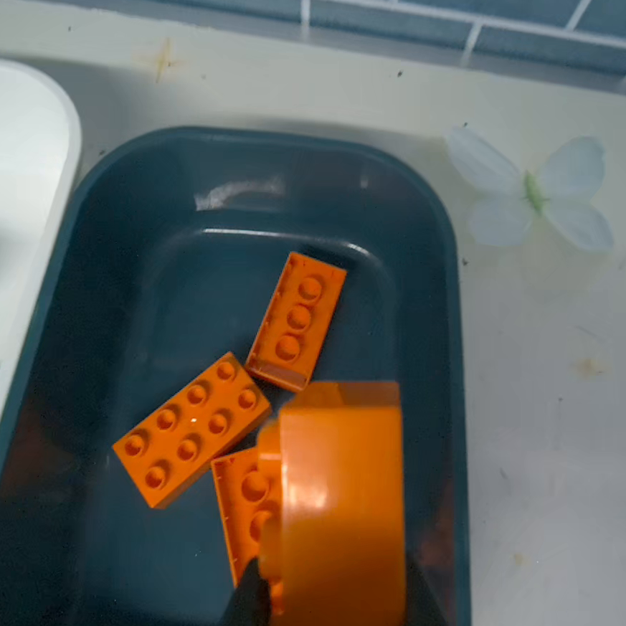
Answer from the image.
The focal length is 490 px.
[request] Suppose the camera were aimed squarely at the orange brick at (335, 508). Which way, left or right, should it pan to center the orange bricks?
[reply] left
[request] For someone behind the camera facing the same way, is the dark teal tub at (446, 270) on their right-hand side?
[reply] yes
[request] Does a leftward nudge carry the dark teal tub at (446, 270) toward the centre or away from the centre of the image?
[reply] toward the centre
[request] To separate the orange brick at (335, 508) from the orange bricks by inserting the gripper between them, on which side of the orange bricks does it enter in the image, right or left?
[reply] right
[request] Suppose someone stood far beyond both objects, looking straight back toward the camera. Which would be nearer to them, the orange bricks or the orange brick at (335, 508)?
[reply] the orange bricks
